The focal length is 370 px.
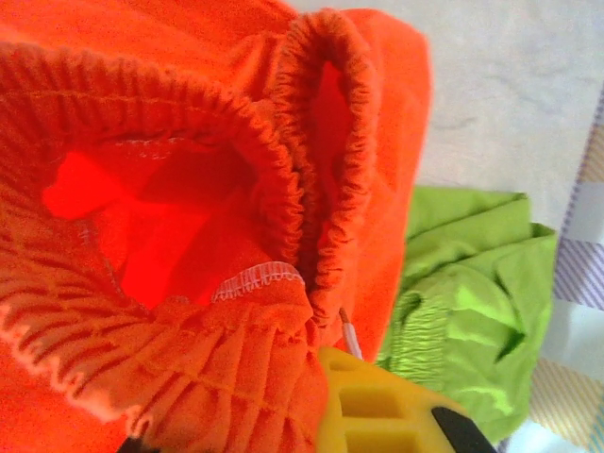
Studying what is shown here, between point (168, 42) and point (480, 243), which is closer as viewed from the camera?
point (168, 42)

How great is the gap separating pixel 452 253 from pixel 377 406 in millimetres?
296

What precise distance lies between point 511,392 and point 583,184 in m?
0.337

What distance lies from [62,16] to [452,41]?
319 millimetres

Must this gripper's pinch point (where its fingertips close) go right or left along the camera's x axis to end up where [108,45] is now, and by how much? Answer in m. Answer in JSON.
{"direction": "left", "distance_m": 0.110}

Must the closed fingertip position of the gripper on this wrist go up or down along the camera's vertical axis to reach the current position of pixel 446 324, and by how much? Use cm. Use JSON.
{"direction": "down", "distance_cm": 5.1}

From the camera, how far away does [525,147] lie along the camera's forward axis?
1.420 feet

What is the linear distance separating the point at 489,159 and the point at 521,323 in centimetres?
17.3

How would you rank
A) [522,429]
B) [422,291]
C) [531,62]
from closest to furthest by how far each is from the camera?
[422,291] < [531,62] < [522,429]

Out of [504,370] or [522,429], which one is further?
[522,429]

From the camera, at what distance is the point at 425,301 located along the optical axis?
30.9cm

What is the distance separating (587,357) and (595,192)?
229mm

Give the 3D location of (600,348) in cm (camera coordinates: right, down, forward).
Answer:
(39.0, 15.6, 47.3)

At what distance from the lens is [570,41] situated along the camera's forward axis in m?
0.449

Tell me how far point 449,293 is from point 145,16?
306 millimetres

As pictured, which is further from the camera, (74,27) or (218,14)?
(218,14)

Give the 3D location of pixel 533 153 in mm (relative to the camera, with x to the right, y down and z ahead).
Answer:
(284, -90, 442)

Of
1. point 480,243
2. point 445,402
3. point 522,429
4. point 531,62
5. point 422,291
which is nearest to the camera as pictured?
point 445,402

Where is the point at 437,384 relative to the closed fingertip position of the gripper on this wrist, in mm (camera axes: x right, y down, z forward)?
(124, 106, 238)

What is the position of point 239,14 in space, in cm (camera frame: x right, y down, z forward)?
(-3.8, -13.8, 23.9)

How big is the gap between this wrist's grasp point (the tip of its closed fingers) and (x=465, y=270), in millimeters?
288

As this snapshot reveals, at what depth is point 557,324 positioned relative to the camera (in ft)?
1.700

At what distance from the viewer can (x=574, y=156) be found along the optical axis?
49.3 cm

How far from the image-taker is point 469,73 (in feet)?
1.204

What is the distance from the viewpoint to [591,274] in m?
0.502

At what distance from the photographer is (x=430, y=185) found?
36.0 cm

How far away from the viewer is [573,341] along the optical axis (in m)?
0.498
